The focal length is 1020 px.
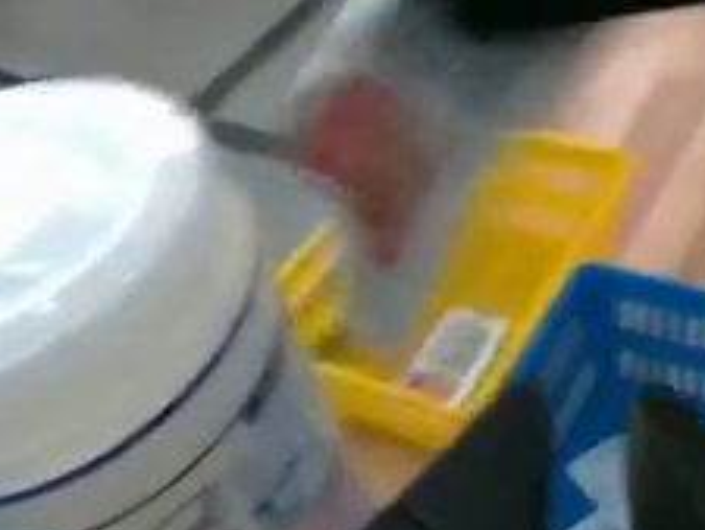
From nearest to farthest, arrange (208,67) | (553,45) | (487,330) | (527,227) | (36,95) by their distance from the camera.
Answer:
(553,45), (36,95), (487,330), (527,227), (208,67)

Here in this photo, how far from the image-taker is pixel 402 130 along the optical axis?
119 millimetres

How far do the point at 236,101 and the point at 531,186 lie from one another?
1907mm

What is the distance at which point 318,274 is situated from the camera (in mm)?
439

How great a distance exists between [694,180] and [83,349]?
0.363 metres

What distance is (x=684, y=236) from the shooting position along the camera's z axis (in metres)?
0.464

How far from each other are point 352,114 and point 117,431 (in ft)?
0.396

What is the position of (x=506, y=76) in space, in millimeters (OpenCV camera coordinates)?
(18, -22, 117)

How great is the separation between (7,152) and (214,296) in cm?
6.2

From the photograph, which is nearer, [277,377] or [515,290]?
[277,377]

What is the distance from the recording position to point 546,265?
1.534ft

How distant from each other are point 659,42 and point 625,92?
0.167 ft

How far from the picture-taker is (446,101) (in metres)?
0.117

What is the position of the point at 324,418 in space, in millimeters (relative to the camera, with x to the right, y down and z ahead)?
(-7, 42, 282)

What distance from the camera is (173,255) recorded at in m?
0.219

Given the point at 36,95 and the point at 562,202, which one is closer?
the point at 36,95

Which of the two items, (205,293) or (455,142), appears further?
(205,293)

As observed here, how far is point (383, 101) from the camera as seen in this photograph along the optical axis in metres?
0.117

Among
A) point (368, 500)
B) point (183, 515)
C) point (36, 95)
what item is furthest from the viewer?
point (368, 500)

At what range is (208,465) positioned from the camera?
0.777 ft

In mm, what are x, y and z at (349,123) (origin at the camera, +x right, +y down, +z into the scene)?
(0, -16, 118)

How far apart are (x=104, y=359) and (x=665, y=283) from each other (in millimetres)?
230

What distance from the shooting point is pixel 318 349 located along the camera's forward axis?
1.459 ft
